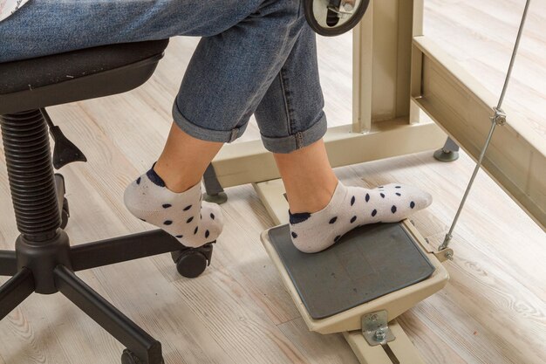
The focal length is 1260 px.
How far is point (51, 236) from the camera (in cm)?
198.0
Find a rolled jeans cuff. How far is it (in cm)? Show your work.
Position in the image: (205, 131)
Opposite edges: (173, 119), (238, 137)
Size in the image = sqrt((238 - 173)^2 + (137 - 119)^2) = 67 px
True size ≈ 9.8 cm
Distance from the camera = focal length * true size / size in the image = 1260 * 9.8 / 67 = 184.3 cm
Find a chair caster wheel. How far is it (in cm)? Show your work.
Position in the image: (193, 260)
Opposite edges: (176, 267), (211, 252)
Size in the image = sqrt((211 - 176)^2 + (267 - 252)^2) = 38 px
True size ≈ 6.5 cm
Distance from the camera = focal length * true size / size in the image = 1260 * 6.5 / 38 = 215.5 cm
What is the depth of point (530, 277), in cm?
214.4
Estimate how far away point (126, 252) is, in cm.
207.8
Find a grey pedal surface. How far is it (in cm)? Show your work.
Position in the image: (352, 266)
Opposite edges: (288, 273), (427, 259)
Size in the image = sqrt((427 - 288)^2 + (273 - 259)^2) = 140 px
True size ≈ 22.9 cm
Distance from the camera = focal length * true size / size in the image = 1260 * 22.9 / 140 = 206.1 cm
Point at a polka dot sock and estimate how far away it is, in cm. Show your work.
Position in the image: (353, 213)
Opposite edges: (292, 234), (428, 194)
Size in the image = sqrt((428 - 292)^2 + (234 - 194)^2) = 142 px
True size ≈ 23.3 cm
Distance from the camera = focal length * true size / size in the image = 1260 * 23.3 / 142 = 206.7 cm
